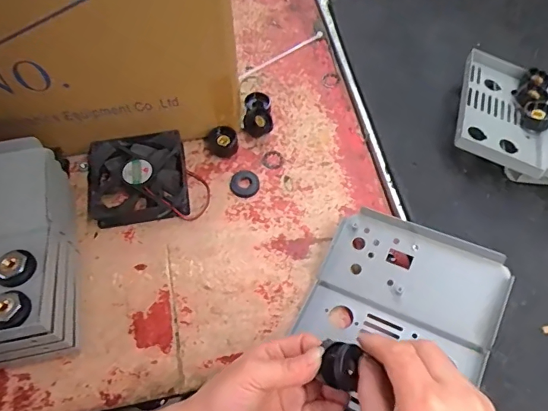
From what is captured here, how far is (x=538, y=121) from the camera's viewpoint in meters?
0.486

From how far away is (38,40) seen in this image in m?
0.378

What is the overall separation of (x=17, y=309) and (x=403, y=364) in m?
0.287

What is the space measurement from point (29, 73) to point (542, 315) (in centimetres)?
49.7

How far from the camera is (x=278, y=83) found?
22.36 inches

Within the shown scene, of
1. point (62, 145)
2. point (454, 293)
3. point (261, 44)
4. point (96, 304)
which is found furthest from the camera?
point (261, 44)

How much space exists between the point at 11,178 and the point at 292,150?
27.5cm

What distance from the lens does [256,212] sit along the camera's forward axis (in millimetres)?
479

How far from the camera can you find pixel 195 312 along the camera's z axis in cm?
43.0

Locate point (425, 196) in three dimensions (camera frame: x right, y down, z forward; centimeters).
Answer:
(15.7, -0.9, 46.9)

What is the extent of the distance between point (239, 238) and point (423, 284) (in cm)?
18.2

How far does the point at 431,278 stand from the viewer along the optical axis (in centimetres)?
41.1

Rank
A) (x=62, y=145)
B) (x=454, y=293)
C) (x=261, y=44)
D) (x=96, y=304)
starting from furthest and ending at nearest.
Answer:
(x=261, y=44) → (x=62, y=145) → (x=96, y=304) → (x=454, y=293)

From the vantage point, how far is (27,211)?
0.394m

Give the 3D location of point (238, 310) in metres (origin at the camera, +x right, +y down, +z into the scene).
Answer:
(-0.033, 0.098, 0.430)

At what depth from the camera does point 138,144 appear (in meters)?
0.505

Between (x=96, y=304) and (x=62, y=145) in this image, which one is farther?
(x=62, y=145)

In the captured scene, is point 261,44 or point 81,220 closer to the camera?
point 81,220

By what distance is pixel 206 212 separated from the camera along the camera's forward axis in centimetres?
48.0

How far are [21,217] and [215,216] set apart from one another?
17.4cm

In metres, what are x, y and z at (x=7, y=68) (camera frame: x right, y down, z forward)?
(-0.225, -0.116, 0.396)

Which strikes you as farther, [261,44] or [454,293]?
[261,44]

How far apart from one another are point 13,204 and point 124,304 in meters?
0.131
